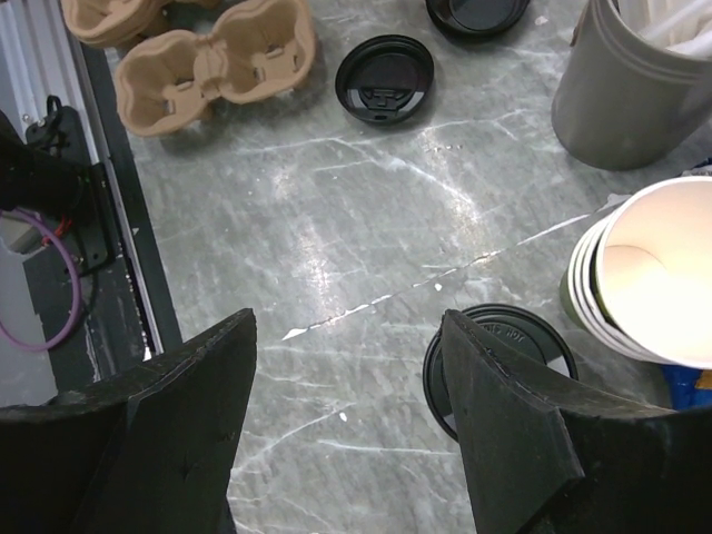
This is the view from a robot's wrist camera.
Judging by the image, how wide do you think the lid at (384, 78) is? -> 9.0 centimetres.
